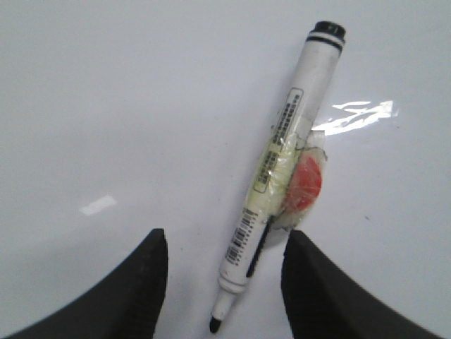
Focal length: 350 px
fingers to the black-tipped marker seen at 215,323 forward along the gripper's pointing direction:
18 mm
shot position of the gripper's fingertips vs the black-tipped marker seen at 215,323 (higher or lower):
higher
